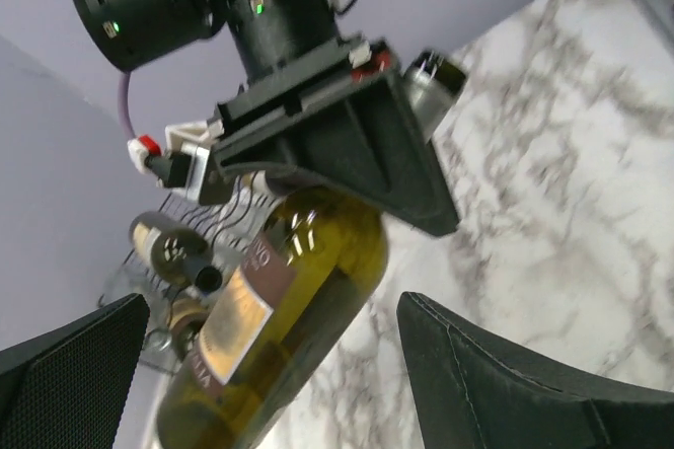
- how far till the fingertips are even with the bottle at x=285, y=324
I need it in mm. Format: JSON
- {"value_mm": 39}
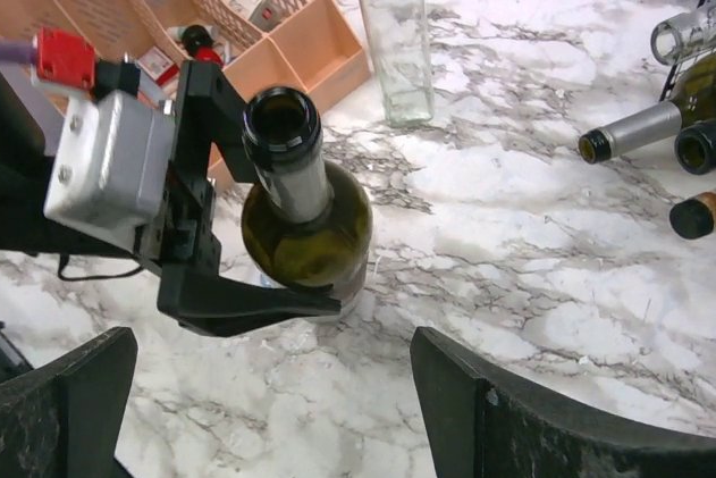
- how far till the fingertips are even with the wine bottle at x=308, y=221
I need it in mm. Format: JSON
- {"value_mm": 87}
